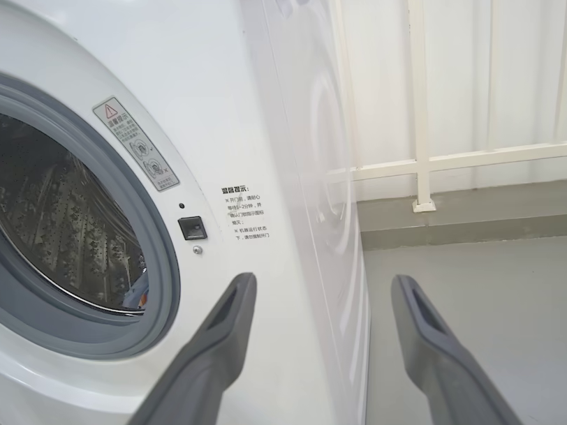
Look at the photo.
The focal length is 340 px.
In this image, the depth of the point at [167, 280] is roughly 14 inches.
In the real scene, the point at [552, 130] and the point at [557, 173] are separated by 6 inches, point to point.
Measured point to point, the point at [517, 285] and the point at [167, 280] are 31 inches apart.
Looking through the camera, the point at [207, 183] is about 11 inches away.
